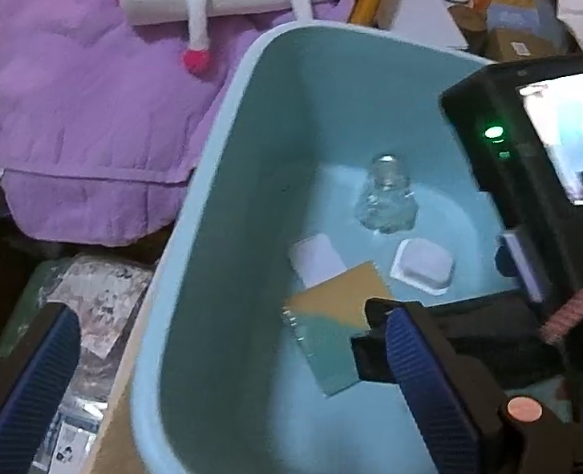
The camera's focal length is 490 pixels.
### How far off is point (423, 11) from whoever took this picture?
762 millimeters

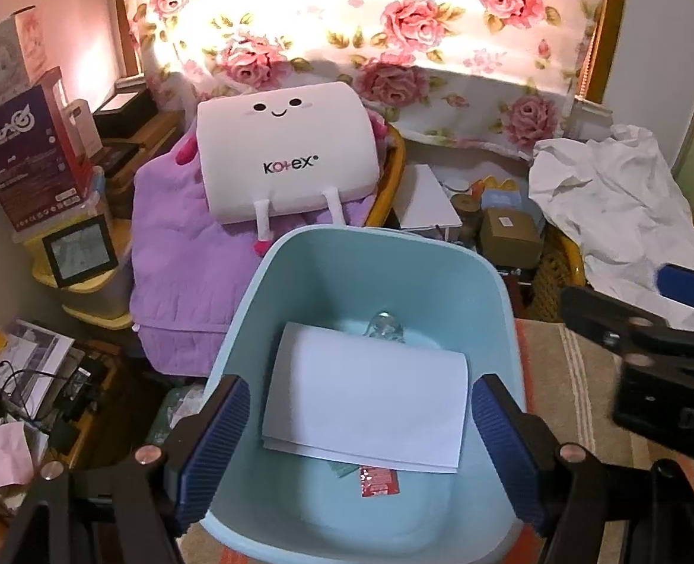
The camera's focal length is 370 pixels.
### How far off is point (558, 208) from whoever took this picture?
694 millimeters

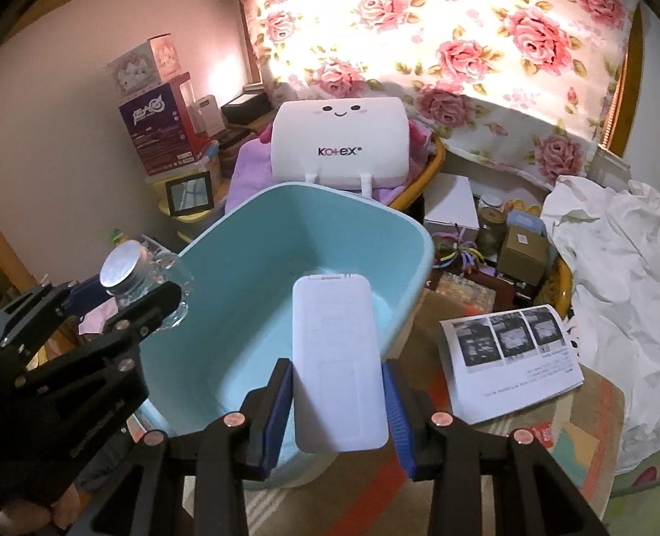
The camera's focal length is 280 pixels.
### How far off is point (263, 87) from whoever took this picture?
1127 millimeters

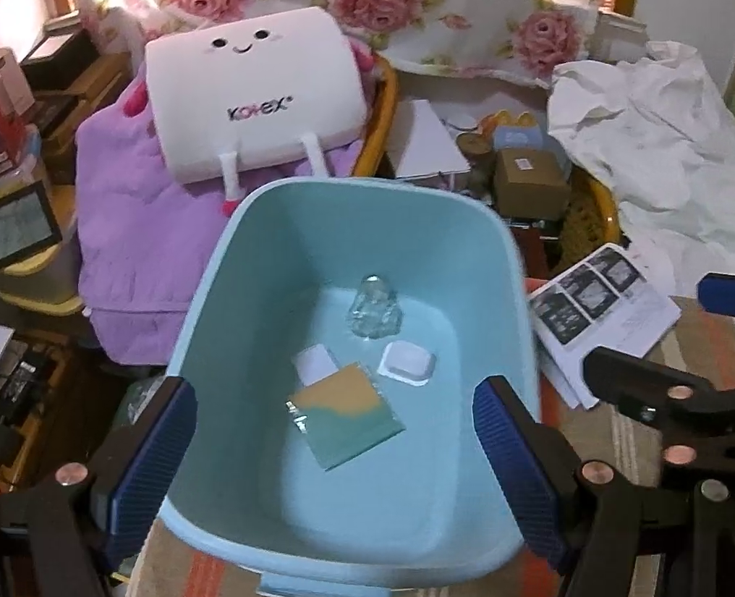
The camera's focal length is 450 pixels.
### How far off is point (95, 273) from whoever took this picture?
732 millimeters

